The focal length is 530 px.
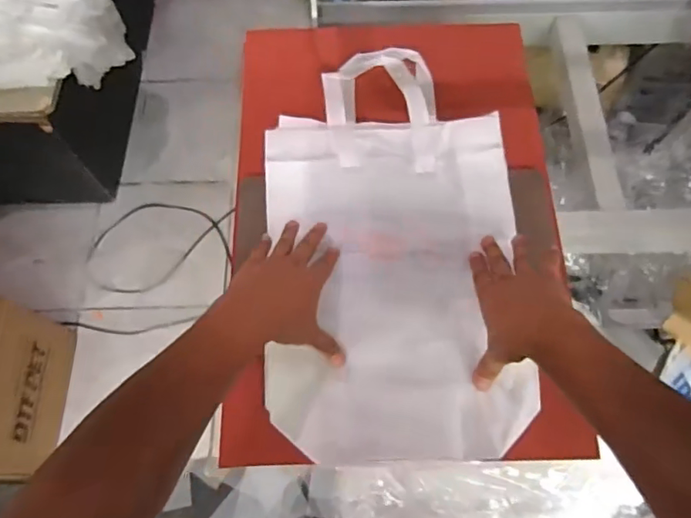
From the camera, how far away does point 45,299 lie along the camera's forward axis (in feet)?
4.803

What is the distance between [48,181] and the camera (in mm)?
1457

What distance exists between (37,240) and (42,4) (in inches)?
26.15

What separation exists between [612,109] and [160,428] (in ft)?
5.020

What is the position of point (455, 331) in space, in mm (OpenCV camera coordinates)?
(125, 82, 600)

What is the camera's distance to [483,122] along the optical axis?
68.7 cm

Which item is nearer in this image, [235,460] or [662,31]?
[235,460]

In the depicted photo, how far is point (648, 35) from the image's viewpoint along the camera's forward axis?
95.9 cm

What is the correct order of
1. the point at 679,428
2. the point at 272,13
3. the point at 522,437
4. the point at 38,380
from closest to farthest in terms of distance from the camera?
the point at 679,428 < the point at 522,437 < the point at 38,380 < the point at 272,13

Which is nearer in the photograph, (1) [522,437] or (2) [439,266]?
(1) [522,437]

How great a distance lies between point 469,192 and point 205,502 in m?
1.069

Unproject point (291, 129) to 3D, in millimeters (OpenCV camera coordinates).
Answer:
(-70, -169, 688)

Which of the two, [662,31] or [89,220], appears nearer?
[662,31]

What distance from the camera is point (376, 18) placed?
3.046ft

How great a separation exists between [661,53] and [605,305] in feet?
2.627

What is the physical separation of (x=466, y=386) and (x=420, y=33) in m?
0.518

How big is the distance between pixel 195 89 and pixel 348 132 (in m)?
1.381

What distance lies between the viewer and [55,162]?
1419 mm

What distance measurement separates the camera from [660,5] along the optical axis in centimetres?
95.4

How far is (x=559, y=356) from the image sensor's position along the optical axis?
454mm

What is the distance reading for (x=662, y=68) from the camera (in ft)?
5.077

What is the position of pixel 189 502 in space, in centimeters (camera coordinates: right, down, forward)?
(-38.7, 60.4, 130.5)

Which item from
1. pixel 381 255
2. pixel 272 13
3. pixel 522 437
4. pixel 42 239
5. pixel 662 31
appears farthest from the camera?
pixel 272 13
